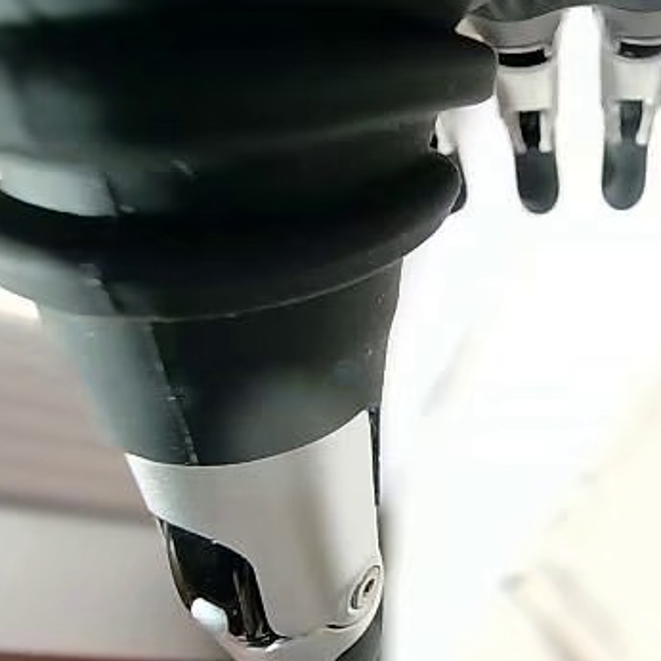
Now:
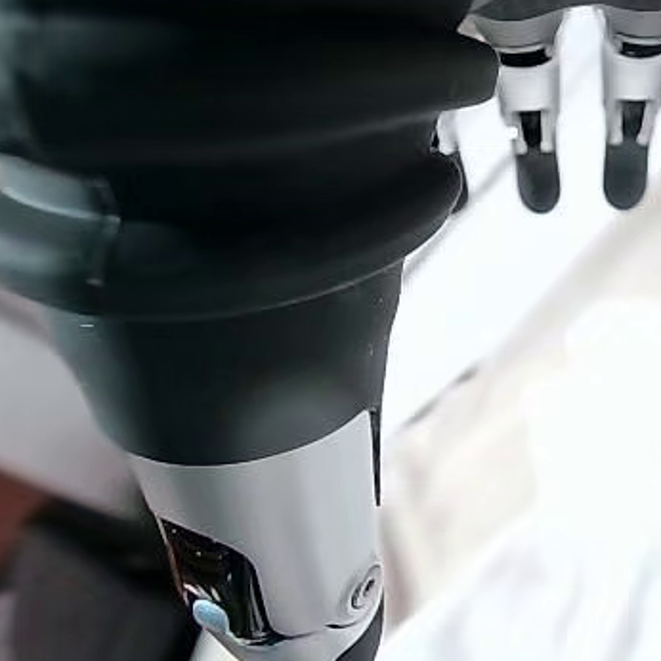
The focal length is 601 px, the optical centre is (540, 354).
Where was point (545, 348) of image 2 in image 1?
[654, 445]
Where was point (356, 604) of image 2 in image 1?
on the gripper
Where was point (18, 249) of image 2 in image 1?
on the gripper
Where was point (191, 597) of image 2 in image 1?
on the gripper
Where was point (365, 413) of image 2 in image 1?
on the gripper
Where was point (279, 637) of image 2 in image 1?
on the gripper
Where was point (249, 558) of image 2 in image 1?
on the gripper
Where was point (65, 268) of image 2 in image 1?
on the gripper
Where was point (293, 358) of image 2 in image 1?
on the gripper
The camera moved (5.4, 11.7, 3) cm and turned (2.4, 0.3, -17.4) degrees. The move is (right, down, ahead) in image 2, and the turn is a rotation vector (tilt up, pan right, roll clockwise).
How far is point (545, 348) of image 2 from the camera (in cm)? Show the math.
Match in image 1: (654, 445)
Lens distortion: small
Without the rotation = (654, 445) rotated by (-2.4, -0.3, 17.4) degrees = (615, 500)
Shift in y = 500 − 348 = 152 px
Pixels from centre = 500 − 354 = 146 px
Depth = (focal length × move down − pixels from centre × move ahead) / shift = (601 × 11.7 − 146 × 3) / 152 = (7031.7 − 438) / 152 = 6593.7 / 152 = 43.4 cm
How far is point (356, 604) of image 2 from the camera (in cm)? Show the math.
Match in image 1: it moves with the camera, so can't triangulate
Depth by eye ≈ 9.3 cm
